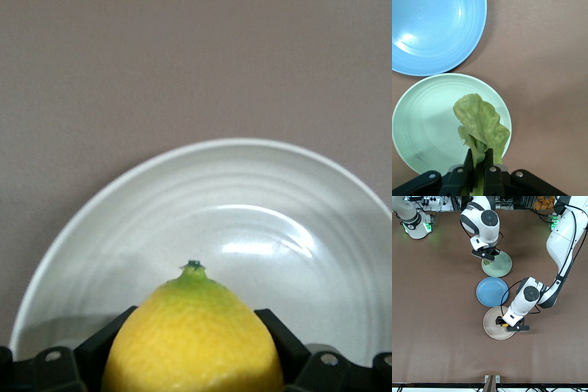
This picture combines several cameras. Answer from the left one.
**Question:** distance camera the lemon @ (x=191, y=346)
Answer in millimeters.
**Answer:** 100 millimeters

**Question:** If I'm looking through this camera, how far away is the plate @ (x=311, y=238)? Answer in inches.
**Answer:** 6.9 inches

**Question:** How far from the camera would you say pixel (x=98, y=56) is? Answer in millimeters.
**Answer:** 172 millimeters

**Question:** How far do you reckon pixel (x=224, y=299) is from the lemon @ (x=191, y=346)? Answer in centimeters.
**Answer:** 2.3 centimeters

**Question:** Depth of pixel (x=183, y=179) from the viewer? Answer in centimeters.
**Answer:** 15.7 centimeters

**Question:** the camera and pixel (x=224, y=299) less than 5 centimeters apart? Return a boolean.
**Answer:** False

